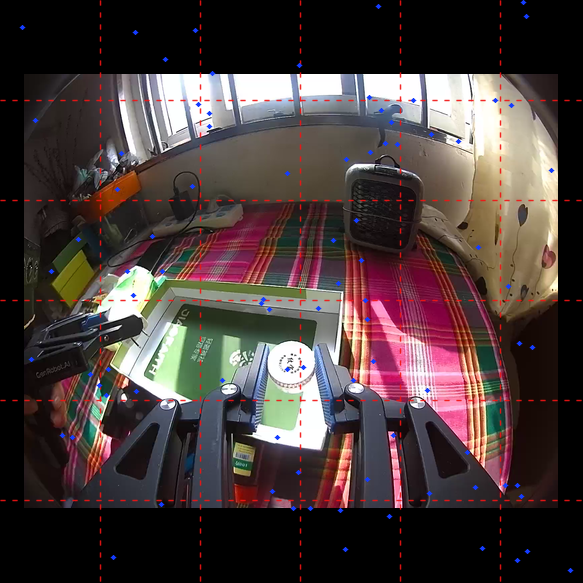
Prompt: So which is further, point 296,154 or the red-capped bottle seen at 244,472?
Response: point 296,154

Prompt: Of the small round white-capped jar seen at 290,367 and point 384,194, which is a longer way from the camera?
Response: point 384,194

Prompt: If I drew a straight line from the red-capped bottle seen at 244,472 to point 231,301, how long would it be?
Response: about 0.194m

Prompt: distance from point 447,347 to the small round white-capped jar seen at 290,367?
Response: about 0.192m

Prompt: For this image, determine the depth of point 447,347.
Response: about 0.176m

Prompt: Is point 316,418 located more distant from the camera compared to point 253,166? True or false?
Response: false

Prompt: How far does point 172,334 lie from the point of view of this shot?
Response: about 0.231m

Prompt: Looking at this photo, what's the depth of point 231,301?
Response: about 0.252m

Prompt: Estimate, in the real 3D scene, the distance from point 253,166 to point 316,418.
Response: about 0.502m

